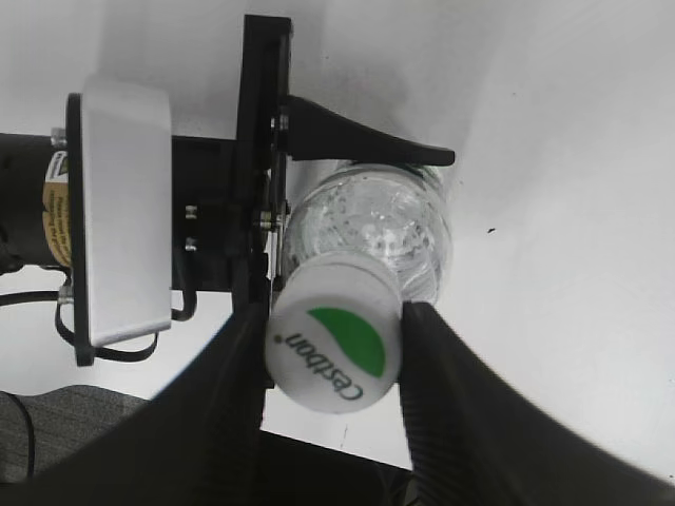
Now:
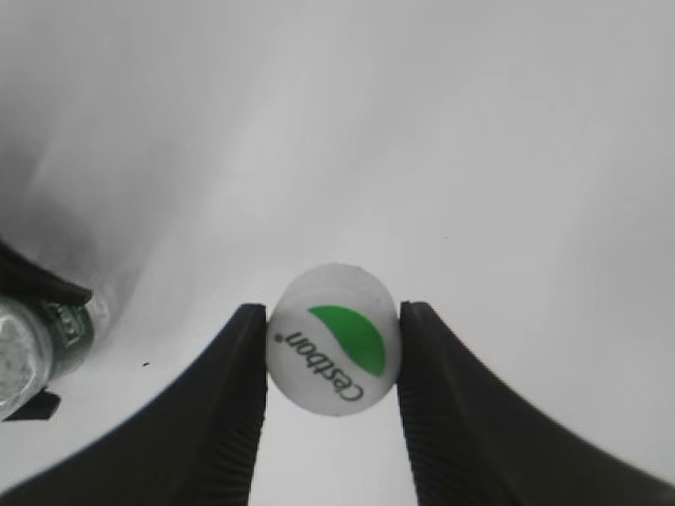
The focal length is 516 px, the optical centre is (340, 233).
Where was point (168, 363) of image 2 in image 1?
[518, 223]
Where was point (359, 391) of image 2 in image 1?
moved
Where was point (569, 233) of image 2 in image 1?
out of view
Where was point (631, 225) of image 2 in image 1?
out of view
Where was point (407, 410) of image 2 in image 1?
on the gripper
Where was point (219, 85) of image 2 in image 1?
out of view
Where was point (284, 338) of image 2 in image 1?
moved
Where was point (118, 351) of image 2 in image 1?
[458, 219]
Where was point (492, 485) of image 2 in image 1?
on the gripper
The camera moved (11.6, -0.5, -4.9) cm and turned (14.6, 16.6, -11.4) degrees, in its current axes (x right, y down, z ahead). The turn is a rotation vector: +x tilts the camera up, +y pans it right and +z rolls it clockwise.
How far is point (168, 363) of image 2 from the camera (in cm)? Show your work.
Match in image 1: (518, 223)
Lens distortion: small
Without the rotation = (518, 223) rotated by (-14.6, -16.6, 11.4) degrees = (351, 374)
Disparity in x = 351 - 168 = 183 px
Pixels from centre = 351 - 340 = 11 px
Depth = (focal length × move right - pixels from centre × move ahead) / disparity = (516 × 11.6 - 11 × (-4.9)) / 183 = (5985.6 - (-53.9)) / 183 = 6039.5 / 183 = 33.0 cm
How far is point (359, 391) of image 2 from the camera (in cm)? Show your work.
Match in image 1: it moved, so can't triangulate
Estimated depth ≈ 11.4 cm
